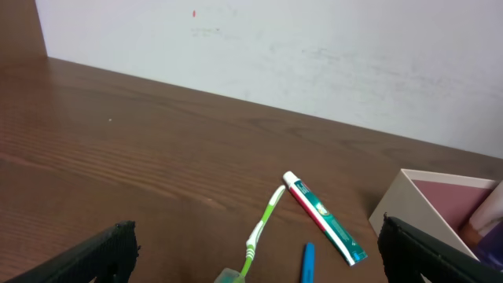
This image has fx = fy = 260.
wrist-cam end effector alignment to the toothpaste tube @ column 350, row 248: Right by 0.11 m / down by 0.17 m
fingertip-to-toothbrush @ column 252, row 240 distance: 0.20 m
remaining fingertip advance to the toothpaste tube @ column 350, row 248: 0.14 m
